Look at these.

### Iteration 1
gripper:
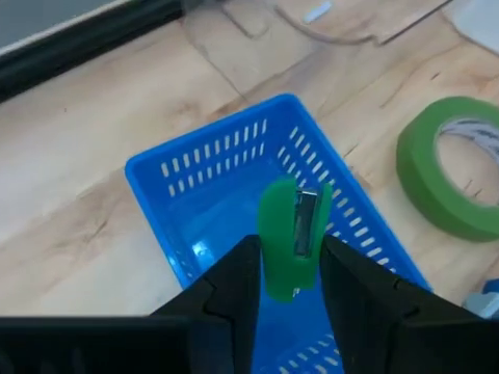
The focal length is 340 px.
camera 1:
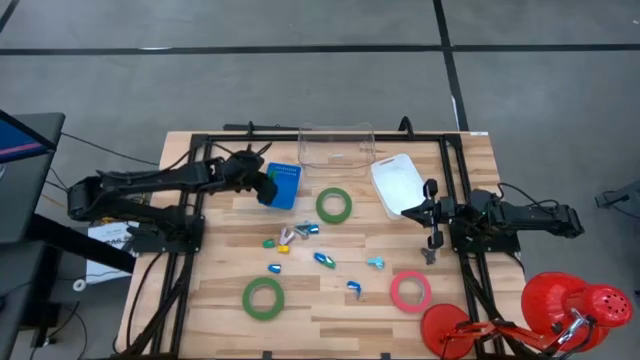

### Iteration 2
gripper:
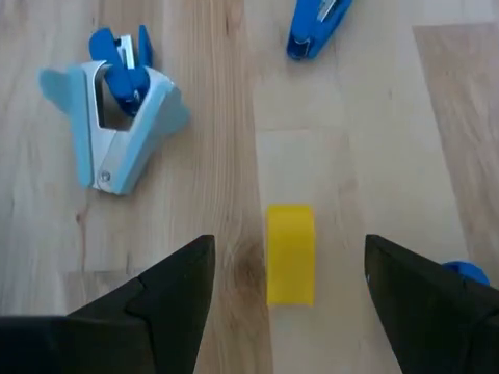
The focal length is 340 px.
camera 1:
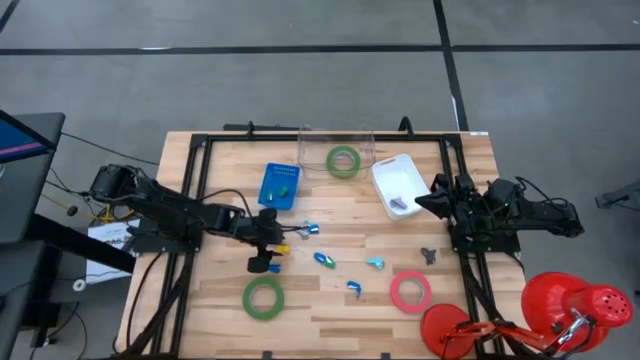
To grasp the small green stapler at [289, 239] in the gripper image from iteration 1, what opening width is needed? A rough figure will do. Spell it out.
Two centimetres
